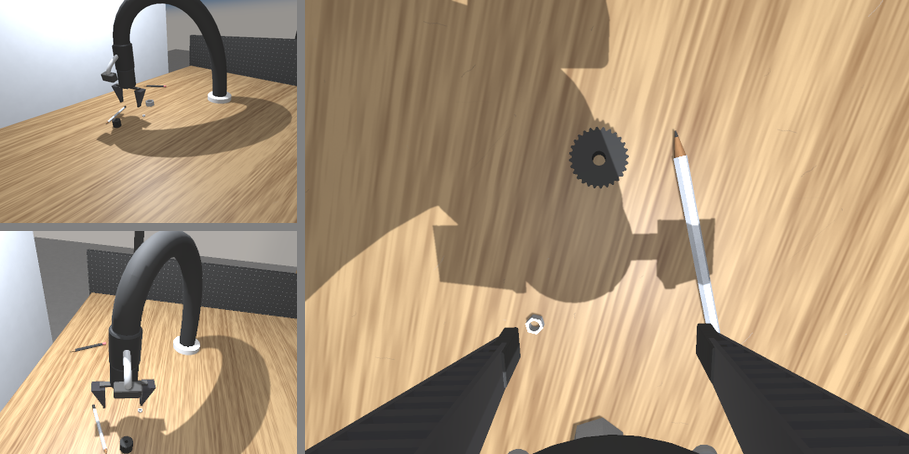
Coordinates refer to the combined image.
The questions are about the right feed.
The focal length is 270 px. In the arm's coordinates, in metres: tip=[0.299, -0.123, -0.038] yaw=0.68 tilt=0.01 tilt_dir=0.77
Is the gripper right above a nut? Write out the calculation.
Nut: pixel (532, 328)
Where the gripper would land: (606, 295)
Offset right in the image ~ -0.046 m
Offset up in the image ~ -0.018 m
Image right, in the arm's axes = (cos(yaw), sin(yaw)) = (cos(0.68), sin(0.68)) = (0.778, 0.629)
Image up, in the arm's axes = (-sin(yaw), cos(yaw)) = (-0.629, 0.778)
Move = offset right * image right + offset up * image up = -0.046 * (0.778, 0.629) + (-0.018) * (-0.629, 0.778) = (-0.024, -0.043) m
Goal = tip + move = (0.299, -0.123) + (-0.024, -0.043) = (0.275, -0.166) m
Distance to move = sqrt((-0.024)**2 + (-0.043)**2) = 0.049 m
Lined up (within 0.02 m)? 0.049 >= 0.02, so no
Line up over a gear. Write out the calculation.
Gear: pixel (598, 144)
Where the gripper would land: (606, 295)
Offset right in the image ~ -0.001 m
Offset up in the image ~ 0.087 m
Image right, in the arm's axes = (cos(yaw), sin(yaw)) = (cos(0.68), sin(0.68)) = (0.778, 0.629)
Image up, in the arm's axes = (-sin(yaw), cos(yaw)) = (-0.629, 0.778)
Move = offset right * image right + offset up * image up = -0.001 * (0.778, 0.629) + 0.087 * (-0.629, 0.778) = (-0.056, 0.067) m
Goal = tip + move = (0.299, -0.123) + (-0.056, 0.067) = (0.243, -0.056) m
Distance to move = sqrt((-0.056)**2 + 0.067**2) = 0.087 m
Lined up to begin with (within 0.02 m)? 0.087 >= 0.02, so no
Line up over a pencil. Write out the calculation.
Pencil: pixel (694, 232)
Where the gripper would land: (606, 295)
Offset right in the image ~ 0.052 m
Offset up in the image ~ 0.040 m
Image right, in the arm's axes = (cos(yaw), sin(yaw)) = (cos(0.68), sin(0.68)) = (0.778, 0.629)
Image up, in the arm's axes = (-sin(yaw), cos(yaw)) = (-0.629, 0.778)
Move = offset right * image right + offset up * image up = 0.052 * (0.778, 0.629) + 0.040 * (-0.629, 0.778) = (0.015, 0.064) m
Goal = tip + move = (0.299, -0.123) + (0.015, 0.064) = (0.314, -0.059) m
Distance to move = sqrt(0.015**2 + 0.064**2) = 0.066 m
Lined up to begin with (within 0.02 m)? 0.066 >= 0.02, so no
